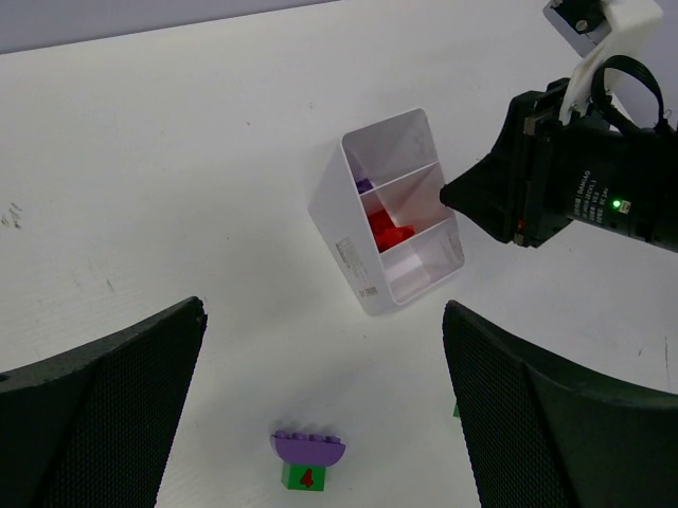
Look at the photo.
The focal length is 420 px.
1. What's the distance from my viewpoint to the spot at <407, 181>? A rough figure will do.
about 39 cm
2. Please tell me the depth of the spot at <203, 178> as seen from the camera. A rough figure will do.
about 43 cm
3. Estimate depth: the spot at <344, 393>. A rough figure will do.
about 41 cm
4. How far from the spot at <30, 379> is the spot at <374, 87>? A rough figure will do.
about 53 cm
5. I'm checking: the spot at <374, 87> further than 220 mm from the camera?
yes
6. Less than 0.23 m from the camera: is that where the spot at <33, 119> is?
no
